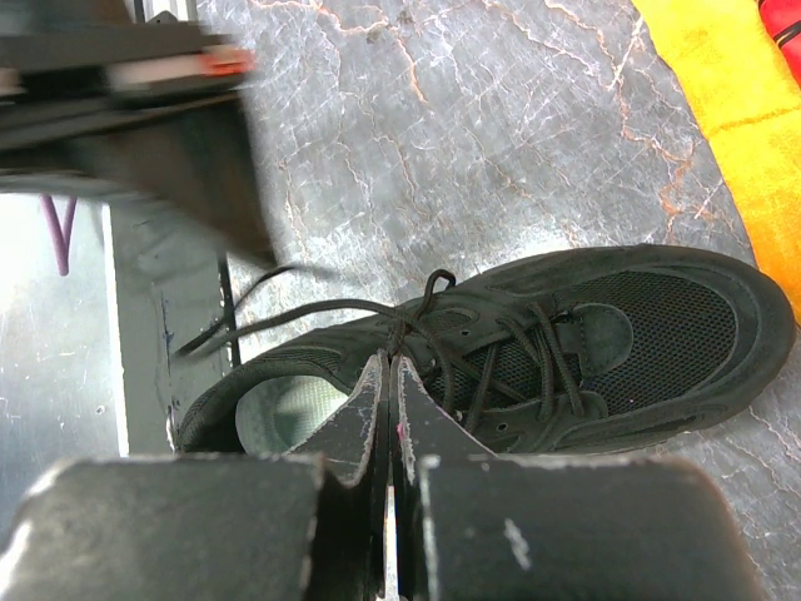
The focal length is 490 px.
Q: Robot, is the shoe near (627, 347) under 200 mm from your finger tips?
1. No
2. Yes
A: 2. Yes
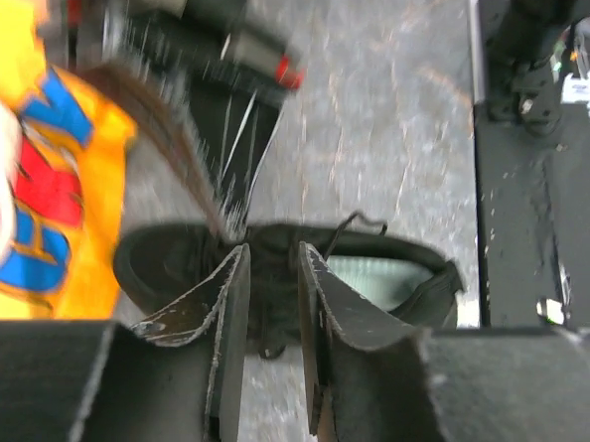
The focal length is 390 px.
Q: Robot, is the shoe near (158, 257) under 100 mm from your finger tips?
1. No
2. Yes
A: 1. No
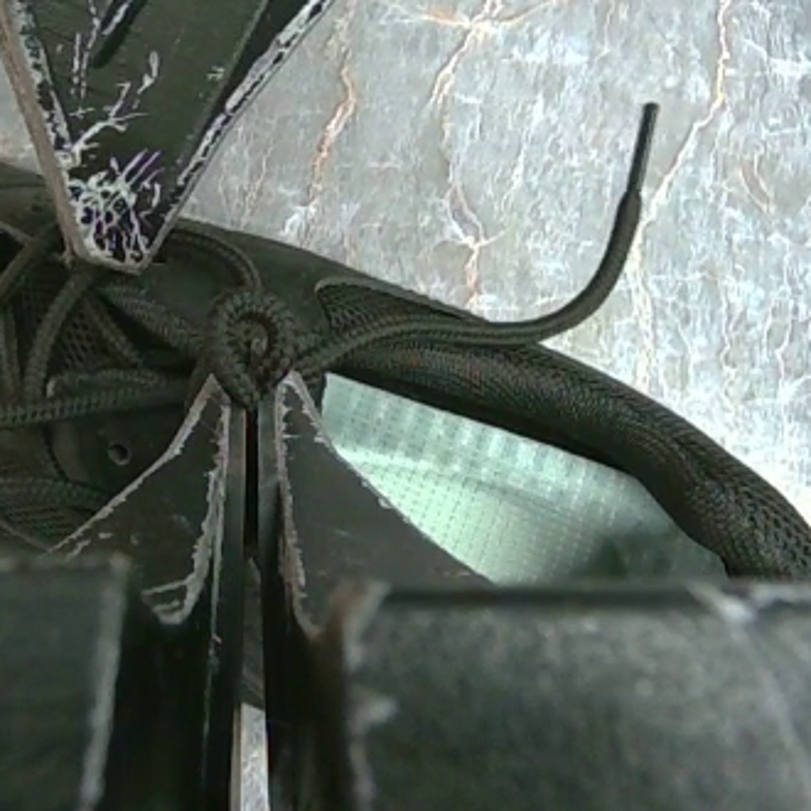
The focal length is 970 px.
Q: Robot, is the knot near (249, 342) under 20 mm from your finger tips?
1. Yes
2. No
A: 1. Yes
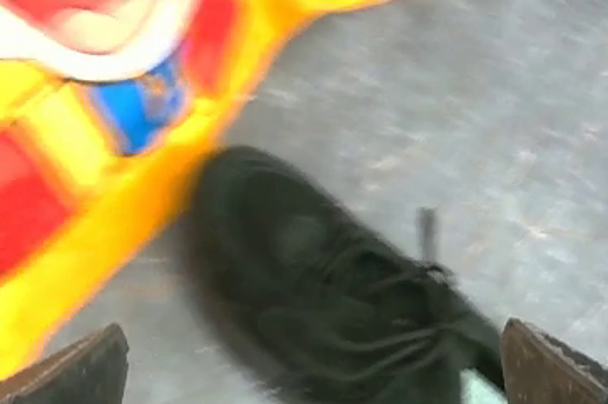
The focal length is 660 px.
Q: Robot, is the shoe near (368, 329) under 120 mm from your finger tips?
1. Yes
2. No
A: 2. No
